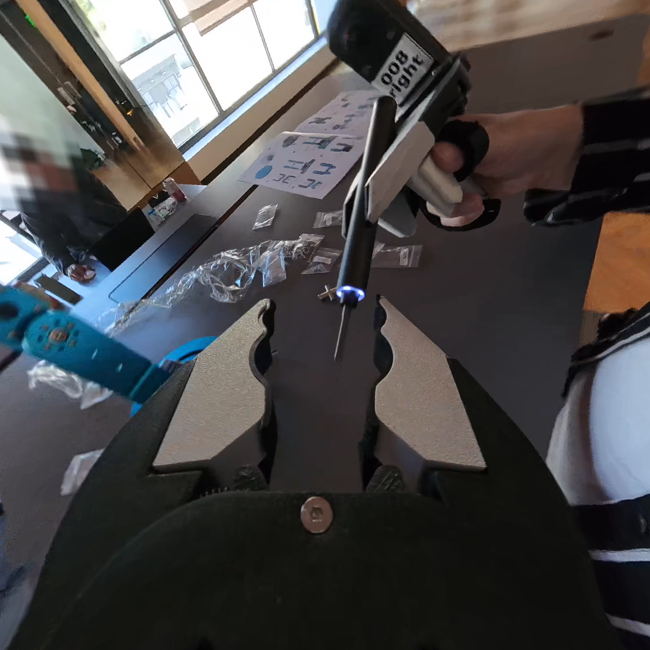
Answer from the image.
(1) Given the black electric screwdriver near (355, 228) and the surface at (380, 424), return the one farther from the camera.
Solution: The black electric screwdriver near (355, 228) lies farther out.
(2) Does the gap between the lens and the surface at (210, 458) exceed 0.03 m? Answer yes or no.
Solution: Yes
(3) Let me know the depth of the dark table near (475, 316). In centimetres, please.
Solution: Roughly 29.0 cm from the viewpoint.
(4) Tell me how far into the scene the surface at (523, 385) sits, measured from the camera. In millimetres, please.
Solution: 242 mm.
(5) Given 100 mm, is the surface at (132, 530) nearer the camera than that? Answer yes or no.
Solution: Yes
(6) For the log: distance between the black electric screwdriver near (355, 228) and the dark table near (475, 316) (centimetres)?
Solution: About 20.2 cm, straight-line.
